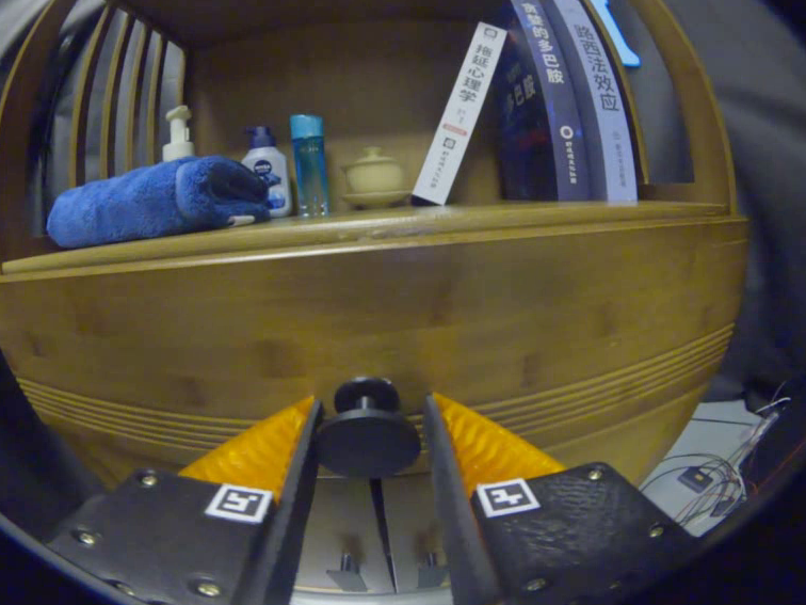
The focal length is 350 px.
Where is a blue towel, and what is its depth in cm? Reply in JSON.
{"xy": [178, 196], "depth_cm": 20.3}
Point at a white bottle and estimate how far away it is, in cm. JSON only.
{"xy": [263, 159], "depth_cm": 41.0}
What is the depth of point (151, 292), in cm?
12.7
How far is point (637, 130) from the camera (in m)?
0.229
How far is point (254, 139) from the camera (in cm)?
41.3
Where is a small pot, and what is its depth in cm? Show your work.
Position in the image: (377, 172)
Opposite edges: (342, 169), (402, 169)
Apparent span = 402 - 342 = 60 px
Real span ≈ 6.8 cm
Distance from the camera = focal length × real span / apparent span = 350 × 6.8 / 60 = 39.7 cm
